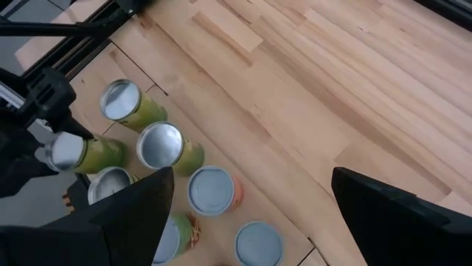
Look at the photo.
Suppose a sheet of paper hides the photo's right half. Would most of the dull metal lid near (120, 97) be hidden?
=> no
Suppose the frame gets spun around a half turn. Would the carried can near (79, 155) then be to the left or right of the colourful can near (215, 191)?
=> right
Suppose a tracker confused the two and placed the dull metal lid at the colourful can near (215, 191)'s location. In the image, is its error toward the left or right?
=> right
